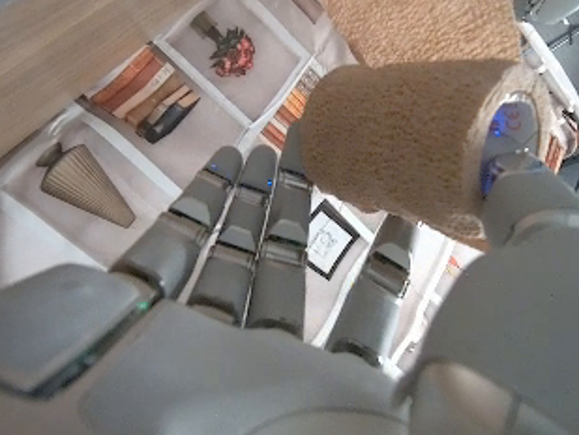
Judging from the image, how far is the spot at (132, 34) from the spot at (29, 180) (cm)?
22.8

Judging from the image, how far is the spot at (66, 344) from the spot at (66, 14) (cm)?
46.6

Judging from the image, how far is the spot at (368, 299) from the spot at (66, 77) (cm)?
53.9

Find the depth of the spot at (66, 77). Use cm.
54.0

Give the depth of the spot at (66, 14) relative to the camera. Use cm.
43.8

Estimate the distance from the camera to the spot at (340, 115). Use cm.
13.2

